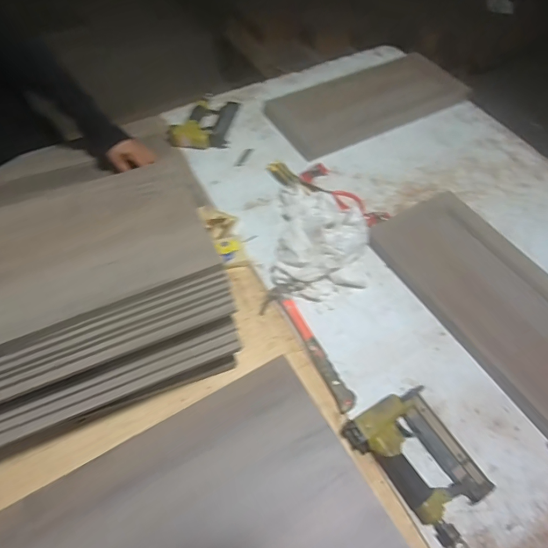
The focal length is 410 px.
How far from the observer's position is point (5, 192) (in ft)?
3.25

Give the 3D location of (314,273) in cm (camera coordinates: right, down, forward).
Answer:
(7.9, 0.0, 78.6)

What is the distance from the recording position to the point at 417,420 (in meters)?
0.64

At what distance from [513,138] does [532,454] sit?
86.0cm

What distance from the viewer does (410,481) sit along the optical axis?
1.950 ft

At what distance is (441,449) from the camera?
0.62 meters

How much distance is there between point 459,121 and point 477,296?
66.1cm

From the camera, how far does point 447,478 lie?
2.001 feet

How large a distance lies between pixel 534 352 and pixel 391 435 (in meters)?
0.31

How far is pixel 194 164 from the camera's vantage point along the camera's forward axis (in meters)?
1.07

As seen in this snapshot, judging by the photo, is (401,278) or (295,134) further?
(295,134)

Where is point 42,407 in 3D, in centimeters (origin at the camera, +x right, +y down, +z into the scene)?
(-33.4, 19.3, 58.9)

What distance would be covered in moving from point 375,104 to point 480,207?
1.334ft

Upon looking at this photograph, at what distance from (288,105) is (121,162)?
0.45 meters

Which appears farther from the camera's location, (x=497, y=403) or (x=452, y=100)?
(x=452, y=100)

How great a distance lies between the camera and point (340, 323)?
76.5 cm

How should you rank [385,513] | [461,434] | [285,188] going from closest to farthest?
1. [385,513]
2. [461,434]
3. [285,188]

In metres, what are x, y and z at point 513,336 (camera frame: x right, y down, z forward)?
(0.429, 0.111, 0.711)

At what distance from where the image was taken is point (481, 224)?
0.85 meters

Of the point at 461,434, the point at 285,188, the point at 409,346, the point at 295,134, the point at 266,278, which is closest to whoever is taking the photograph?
the point at 461,434

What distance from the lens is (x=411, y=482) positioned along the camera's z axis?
593 millimetres

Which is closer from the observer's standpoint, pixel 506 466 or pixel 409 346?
pixel 506 466

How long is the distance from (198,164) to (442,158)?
637 mm
